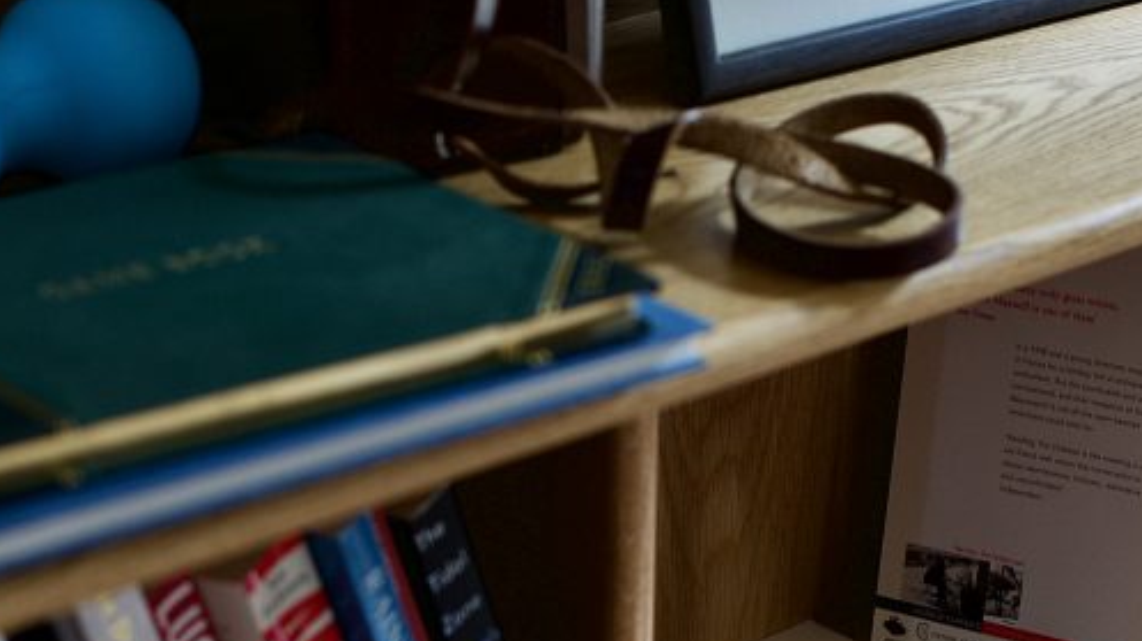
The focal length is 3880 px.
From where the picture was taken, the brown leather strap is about 1.3 metres away.
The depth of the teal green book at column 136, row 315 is 1.2 metres.
